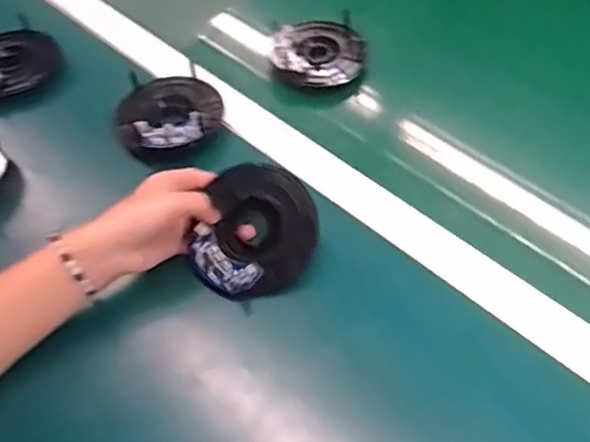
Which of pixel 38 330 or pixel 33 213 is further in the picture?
pixel 33 213

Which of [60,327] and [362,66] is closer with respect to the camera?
[60,327]

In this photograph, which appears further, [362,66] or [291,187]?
[362,66]

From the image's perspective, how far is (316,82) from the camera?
0.604m

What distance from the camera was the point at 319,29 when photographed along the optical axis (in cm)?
63.1

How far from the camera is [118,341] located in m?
0.446

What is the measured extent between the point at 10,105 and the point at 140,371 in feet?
1.127

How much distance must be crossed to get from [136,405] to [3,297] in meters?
0.118

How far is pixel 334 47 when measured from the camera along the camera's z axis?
61.8cm

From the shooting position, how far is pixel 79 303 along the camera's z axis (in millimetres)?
431

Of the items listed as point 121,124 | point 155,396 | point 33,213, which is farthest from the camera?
point 33,213

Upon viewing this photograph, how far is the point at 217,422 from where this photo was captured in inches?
16.32

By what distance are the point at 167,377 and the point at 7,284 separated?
128 millimetres

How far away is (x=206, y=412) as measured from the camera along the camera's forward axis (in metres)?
0.418

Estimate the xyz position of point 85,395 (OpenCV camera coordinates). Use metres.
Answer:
(-0.150, 0.125, 0.422)

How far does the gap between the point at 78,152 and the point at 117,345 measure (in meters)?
0.280

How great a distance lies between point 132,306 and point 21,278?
3.39 inches

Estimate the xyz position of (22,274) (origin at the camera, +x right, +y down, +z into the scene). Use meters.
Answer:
(-0.188, 0.037, 0.409)

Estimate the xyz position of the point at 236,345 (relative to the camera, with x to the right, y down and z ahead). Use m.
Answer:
(-0.044, 0.094, 0.447)

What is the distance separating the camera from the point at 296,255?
0.450 metres

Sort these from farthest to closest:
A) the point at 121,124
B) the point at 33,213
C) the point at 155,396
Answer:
the point at 33,213 → the point at 121,124 → the point at 155,396

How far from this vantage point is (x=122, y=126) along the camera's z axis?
1.829 feet

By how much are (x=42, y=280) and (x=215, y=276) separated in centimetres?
12.4
